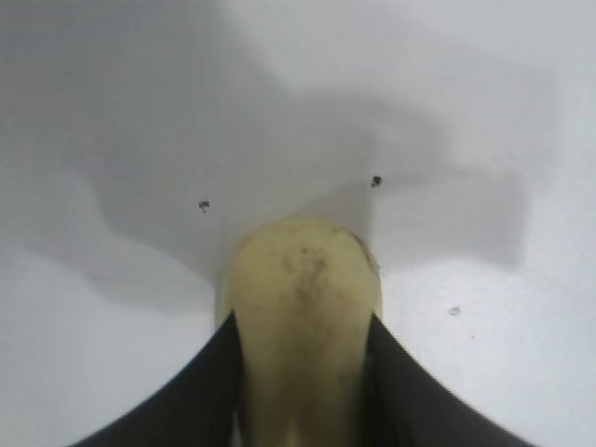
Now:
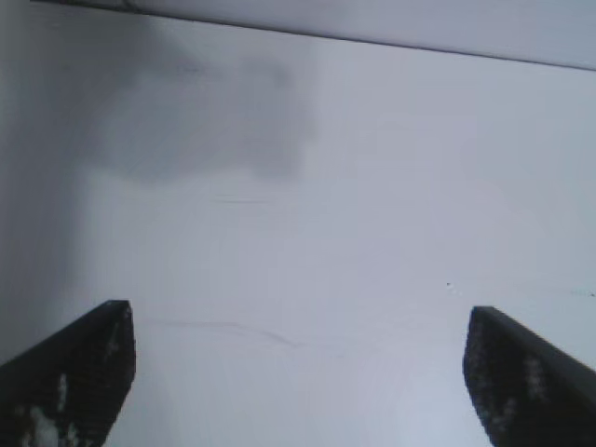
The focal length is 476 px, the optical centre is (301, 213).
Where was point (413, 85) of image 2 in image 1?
out of view
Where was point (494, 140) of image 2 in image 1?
out of view
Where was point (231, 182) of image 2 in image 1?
out of view
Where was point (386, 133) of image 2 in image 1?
out of view
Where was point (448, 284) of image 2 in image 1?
out of view
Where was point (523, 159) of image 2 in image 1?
out of view
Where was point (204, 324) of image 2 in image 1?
out of view
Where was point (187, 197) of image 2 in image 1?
out of view
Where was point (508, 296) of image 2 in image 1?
out of view
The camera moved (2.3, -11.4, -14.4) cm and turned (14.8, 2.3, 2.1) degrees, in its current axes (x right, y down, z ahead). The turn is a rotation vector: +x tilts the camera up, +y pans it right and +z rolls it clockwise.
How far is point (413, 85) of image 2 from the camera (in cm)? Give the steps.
In image 1: out of view, so can't triangulate
Estimated depth ≈ 28.5 cm
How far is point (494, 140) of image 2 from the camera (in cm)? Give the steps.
In image 1: out of view, so can't triangulate
Estimated depth ≈ 28.5 cm
